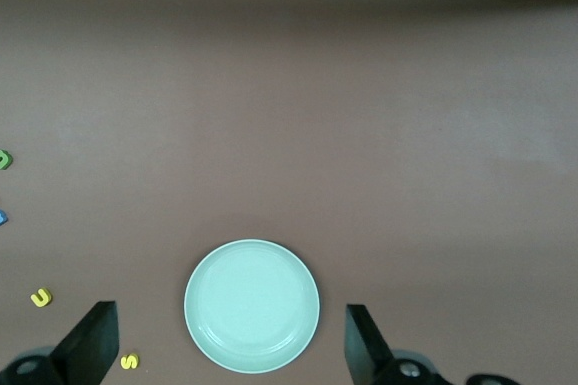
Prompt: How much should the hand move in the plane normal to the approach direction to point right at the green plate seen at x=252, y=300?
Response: Aligning the claw with the green plate seen at x=252, y=300 in the tool frame takes 3 mm right and 182 mm down.

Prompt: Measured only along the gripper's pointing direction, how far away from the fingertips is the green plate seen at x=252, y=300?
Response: The approach-axis offset between the TCP and the green plate seen at x=252, y=300 is 401 mm.

